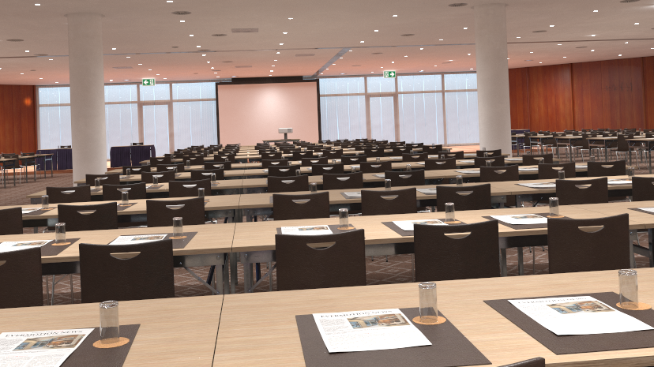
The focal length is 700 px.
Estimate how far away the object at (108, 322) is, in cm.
206.4
